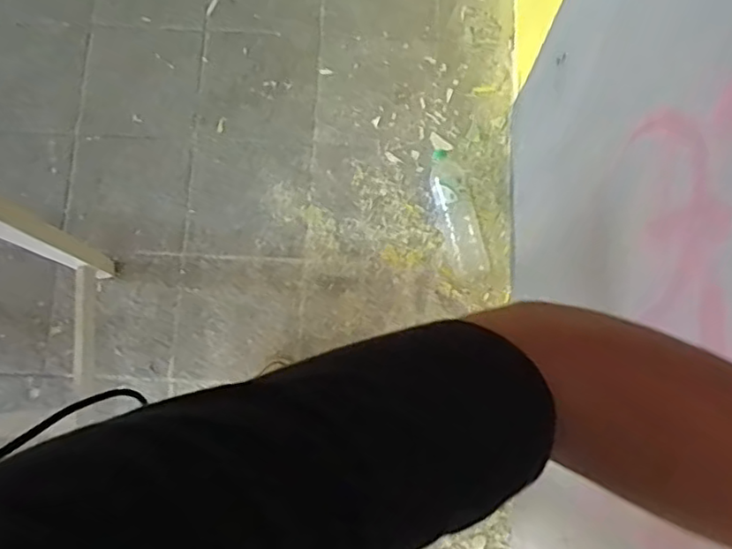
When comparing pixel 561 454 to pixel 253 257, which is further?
pixel 253 257

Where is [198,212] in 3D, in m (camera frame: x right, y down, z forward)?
(-0.391, -0.145, 1.505)

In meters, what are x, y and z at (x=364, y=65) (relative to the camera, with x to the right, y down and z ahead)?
(-0.005, -0.540, 1.672)

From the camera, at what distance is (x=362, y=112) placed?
163.4 cm

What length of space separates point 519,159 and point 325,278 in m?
0.537

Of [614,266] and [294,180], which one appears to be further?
[294,180]

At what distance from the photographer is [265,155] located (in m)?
1.609

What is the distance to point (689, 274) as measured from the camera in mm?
681

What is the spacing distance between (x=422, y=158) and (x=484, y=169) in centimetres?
15.7

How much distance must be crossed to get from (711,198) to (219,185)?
44.86 inches

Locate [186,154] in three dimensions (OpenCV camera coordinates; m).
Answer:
(-0.438, -0.292, 1.579)

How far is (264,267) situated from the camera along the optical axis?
150.8cm

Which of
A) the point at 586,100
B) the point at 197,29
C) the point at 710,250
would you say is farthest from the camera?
the point at 197,29

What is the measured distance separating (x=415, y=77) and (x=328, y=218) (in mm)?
441

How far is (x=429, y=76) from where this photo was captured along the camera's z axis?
1659mm

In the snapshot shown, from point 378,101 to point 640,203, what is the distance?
93.8cm

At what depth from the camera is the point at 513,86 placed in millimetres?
1648

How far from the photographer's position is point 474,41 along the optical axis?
1.678 meters

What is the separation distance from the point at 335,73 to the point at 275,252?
497 mm

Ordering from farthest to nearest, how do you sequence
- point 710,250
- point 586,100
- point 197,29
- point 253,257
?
point 197,29 → point 253,257 → point 586,100 → point 710,250

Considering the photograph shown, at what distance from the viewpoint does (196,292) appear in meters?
1.483

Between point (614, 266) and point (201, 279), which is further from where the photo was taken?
point (201, 279)

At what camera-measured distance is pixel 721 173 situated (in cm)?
62.4
